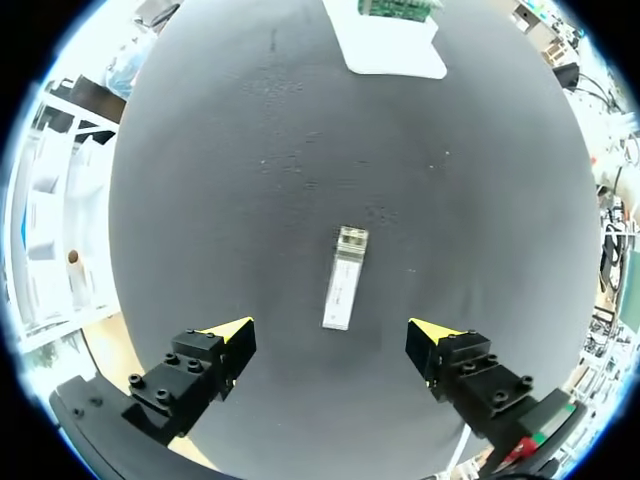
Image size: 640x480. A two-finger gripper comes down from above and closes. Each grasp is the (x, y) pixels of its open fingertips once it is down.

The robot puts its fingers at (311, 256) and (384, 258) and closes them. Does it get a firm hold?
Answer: Yes

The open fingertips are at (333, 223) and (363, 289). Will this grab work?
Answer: No

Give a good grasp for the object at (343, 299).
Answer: [[310, 275], [374, 285]]

